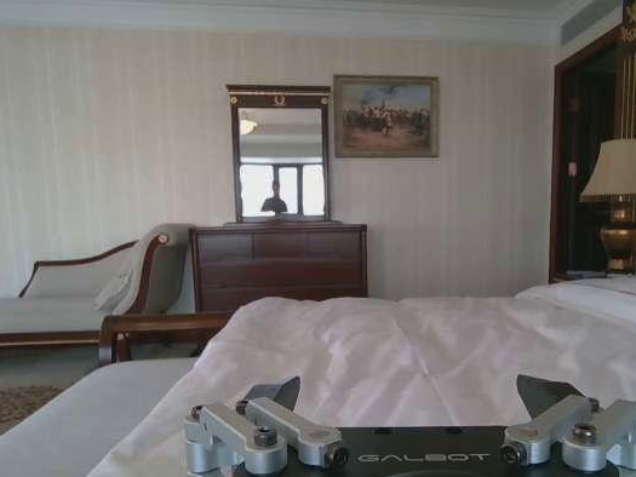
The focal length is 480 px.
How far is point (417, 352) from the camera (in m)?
1.04
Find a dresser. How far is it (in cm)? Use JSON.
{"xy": [304, 260], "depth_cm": 322.7}
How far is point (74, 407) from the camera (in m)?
1.22
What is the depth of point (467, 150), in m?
3.80
